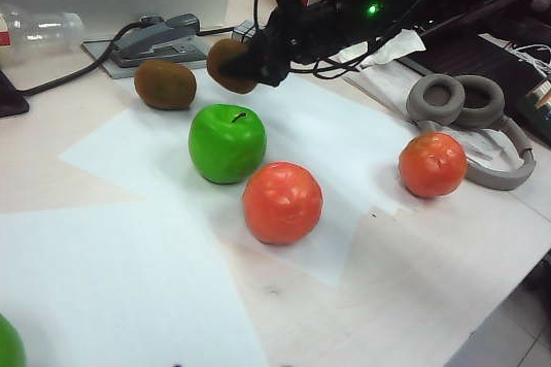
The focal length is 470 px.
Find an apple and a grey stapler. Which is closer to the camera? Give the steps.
Apple: pixel (227, 133), depth ~ 45.1 cm
Grey stapler: pixel (170, 40), depth ~ 63.7 cm
Comparison: 45.1 < 63.7
Answer: apple
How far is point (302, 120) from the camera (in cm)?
63.9
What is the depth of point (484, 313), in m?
0.45
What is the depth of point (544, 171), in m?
0.72
